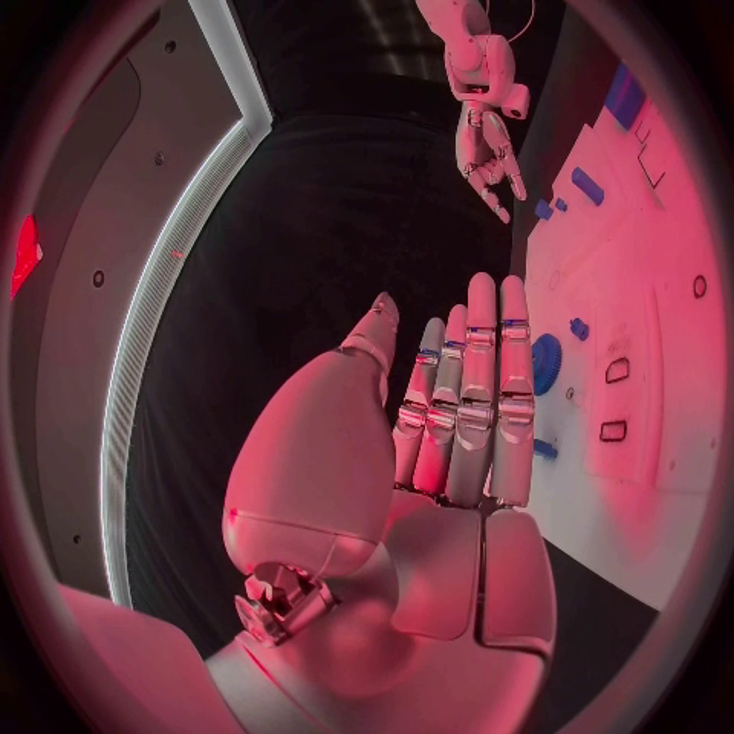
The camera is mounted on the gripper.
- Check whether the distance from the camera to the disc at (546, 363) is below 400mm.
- Yes.
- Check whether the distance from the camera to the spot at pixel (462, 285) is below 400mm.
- No.
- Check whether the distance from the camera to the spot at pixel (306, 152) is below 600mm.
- No.
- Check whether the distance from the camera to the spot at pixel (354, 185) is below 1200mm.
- Yes.
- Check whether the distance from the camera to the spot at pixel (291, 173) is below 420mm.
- No.
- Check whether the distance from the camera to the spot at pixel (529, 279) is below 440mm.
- Yes.
